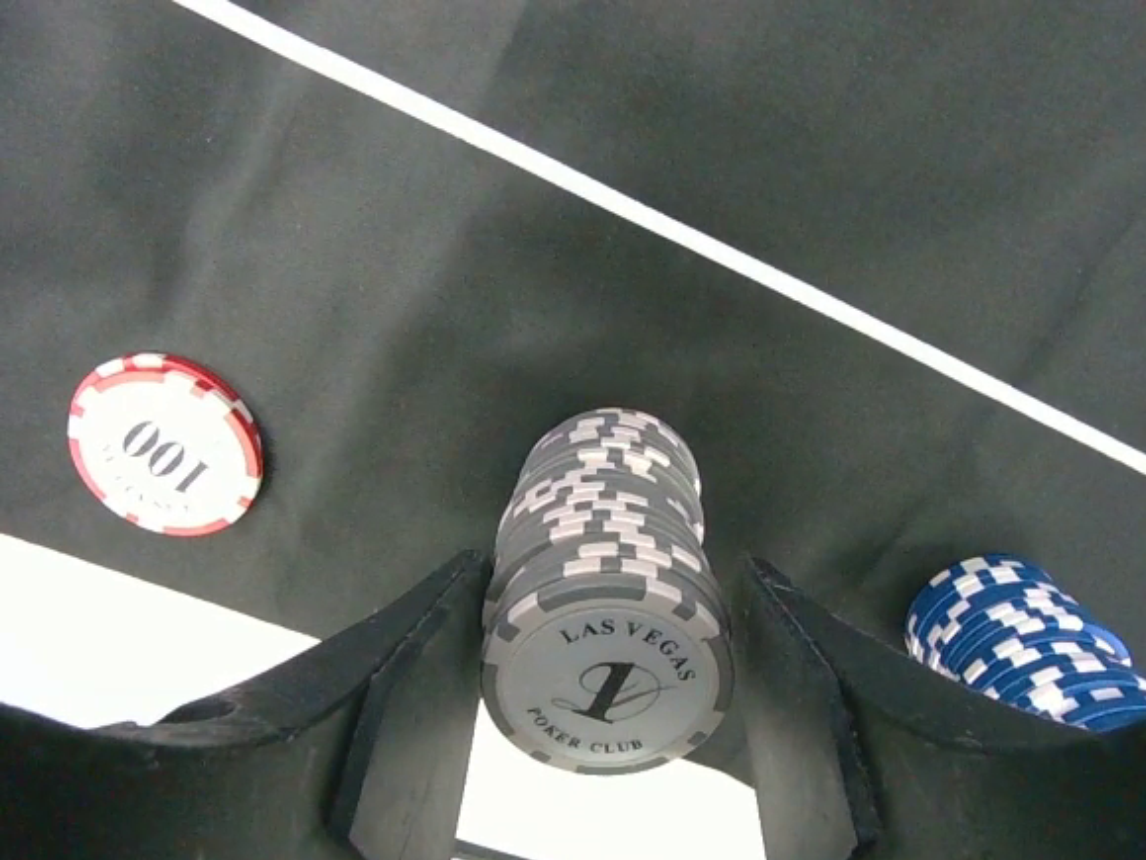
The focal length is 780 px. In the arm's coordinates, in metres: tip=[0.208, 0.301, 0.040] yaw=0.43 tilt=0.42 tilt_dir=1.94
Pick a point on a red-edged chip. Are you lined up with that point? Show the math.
Red-edged chip: at (164, 439)
Where the gripper would land: (613, 569)
Error right in the picture ≈ -0.098 m
Error up in the picture ≈ 0.015 m
Picture right, in the arm's axes = (cos(yaw), sin(yaw)) = (cos(0.43), sin(0.43)) = (0.909, 0.417)
Picture up, in the arm's axes = (-sin(yaw), cos(yaw)) = (-0.417, 0.909)
Move = error right × picture right + error up × picture up = -0.098 × (0.909, 0.417) + 0.015 × (-0.417, 0.909) = (-0.095, -0.027) m
Goal = tip + move = (0.208, 0.301) + (-0.095, -0.027) = (0.113, 0.274) m
Distance to move = √((-0.095)² + (-0.027)²) = 0.099 m
Lined up (within 0.02 m)? 0.099 ≥ 0.02, so no
